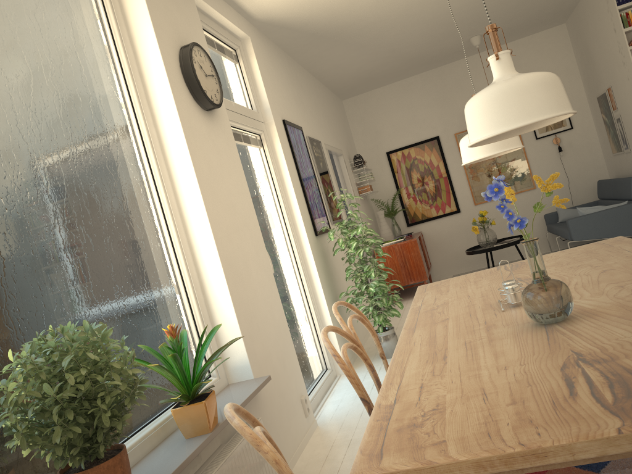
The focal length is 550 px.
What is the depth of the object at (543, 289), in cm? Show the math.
Opposite edges: (534, 175), (548, 323)
Physical size ≈ 37.2 cm
Apparent size = sqrt((548 - 534)^2 + (323 - 175)^2) = 149 px
Distance from the camera = focal length * physical size / apparent size = 550 * 37.2 / 149 = 137.3 cm
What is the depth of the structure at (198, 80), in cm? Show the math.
Opposite edges: (188, 44), (214, 108)
Physical size ≈ 38.6 cm
Apparent size = sqrt((214 - 188)^2 + (108 - 44)^2) = 69 px
Distance from the camera = focal length * physical size / apparent size = 550 * 38.6 / 69 = 307.7 cm
